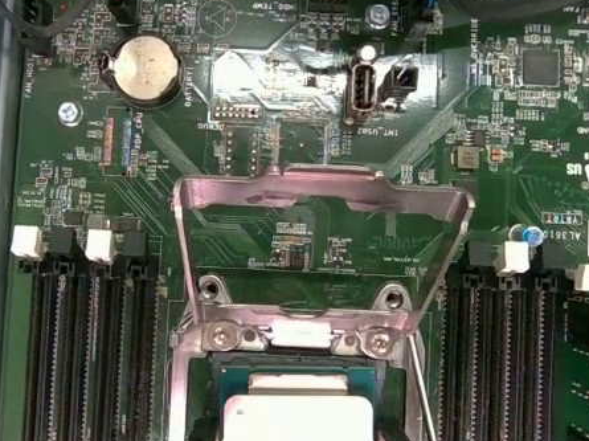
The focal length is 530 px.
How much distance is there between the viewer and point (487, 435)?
0.159 meters

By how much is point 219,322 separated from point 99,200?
0.173 ft

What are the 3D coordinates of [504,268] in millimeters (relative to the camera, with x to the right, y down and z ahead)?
(58, 13, 147)

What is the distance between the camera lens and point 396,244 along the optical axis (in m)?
0.163

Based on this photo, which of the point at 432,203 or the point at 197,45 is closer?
the point at 432,203

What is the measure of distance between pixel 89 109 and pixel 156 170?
2.9 centimetres

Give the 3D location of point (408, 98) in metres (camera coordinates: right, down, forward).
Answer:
(0.035, -0.038, 0.166)

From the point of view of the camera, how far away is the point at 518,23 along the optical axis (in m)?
0.169

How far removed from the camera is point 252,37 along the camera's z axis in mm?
164

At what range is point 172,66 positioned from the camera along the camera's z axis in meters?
0.156

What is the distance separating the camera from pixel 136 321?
0.155 m

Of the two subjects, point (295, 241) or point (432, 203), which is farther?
point (295, 241)

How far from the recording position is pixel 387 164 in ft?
0.540

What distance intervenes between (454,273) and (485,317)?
16 millimetres

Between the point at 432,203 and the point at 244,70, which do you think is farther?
the point at 244,70

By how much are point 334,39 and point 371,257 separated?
6.9 centimetres

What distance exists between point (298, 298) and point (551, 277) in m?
0.073

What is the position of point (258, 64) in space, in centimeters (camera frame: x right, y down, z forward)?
(-1.1, -4.9, 16.4)

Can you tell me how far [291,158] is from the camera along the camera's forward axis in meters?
0.163

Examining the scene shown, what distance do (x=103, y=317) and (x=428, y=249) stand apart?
0.100 metres

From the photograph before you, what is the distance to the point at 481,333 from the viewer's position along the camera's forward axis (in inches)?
6.29
